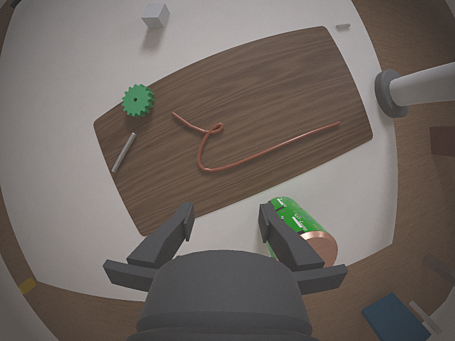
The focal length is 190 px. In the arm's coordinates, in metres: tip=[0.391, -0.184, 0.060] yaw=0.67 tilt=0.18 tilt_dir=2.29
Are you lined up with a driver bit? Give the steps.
Driver bit: pixel (123, 152)
Going straight down, the gripper lands at: (228, 179)
Error right in the image ≈ -0.156 m
Error up in the image ≈ 0.038 m
Image right, in the arm's axes = (cos(yaw), sin(yaw)) = (cos(0.67), sin(0.67)) = (0.784, 0.621)
Image up, in the arm's axes = (-sin(yaw), cos(yaw)) = (-0.621, 0.784)
Move = error right * image right + error up * image up = -0.156 * (0.784, 0.621) + 0.038 * (-0.621, 0.784) = (-0.146, -0.067) m
New position = tip + move = (0.391, -0.184) + (-0.146, -0.067) = (0.245, -0.251) m
Length of the move = sqrt((-0.146)^2 + (-0.067)^2) = 0.161 m
Lined up (within 0.02 m)? 0.161 >= 0.02, so no
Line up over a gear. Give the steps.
Gear: pixel (138, 100)
Going straight down, the gripper lands at: (228, 179)
Error right in the image ≈ -0.127 m
Error up in the image ≈ 0.111 m
Image right, in the arm's axes = (cos(yaw), sin(yaw)) = (cos(0.67), sin(0.67)) = (0.784, 0.621)
Image up, in the arm's axes = (-sin(yaw), cos(yaw)) = (-0.621, 0.784)
Move = error right * image right + error up * image up = -0.127 * (0.784, 0.621) + 0.111 * (-0.621, 0.784) = (-0.168, 0.008) m
New position = tip + move = (0.391, -0.184) + (-0.168, 0.008) = (0.223, -0.176) m
Length of the move = sqrt((-0.168)^2 + 0.008^2) = 0.168 m
Lined up to begin with (within 0.02 m)? 0.168 >= 0.02, so no
